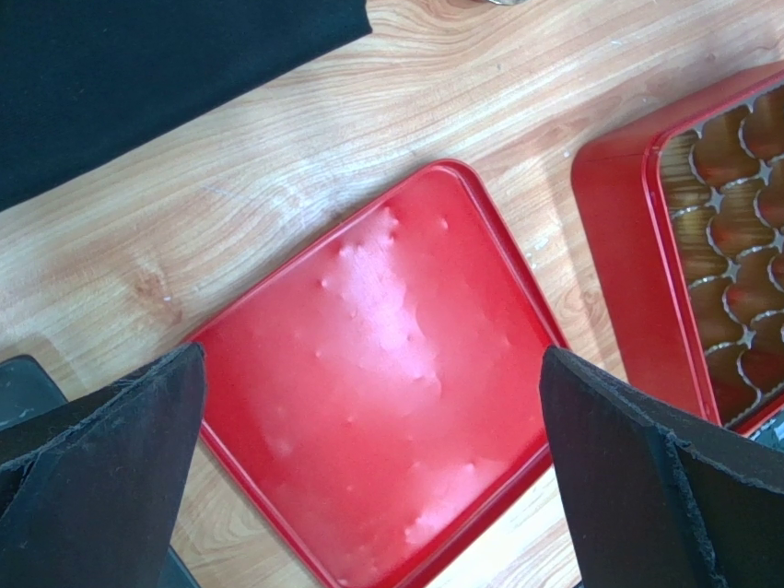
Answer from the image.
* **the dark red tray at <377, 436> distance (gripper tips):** 17.5 cm.
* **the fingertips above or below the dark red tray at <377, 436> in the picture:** Above.
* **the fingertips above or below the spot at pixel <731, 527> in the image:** Above.
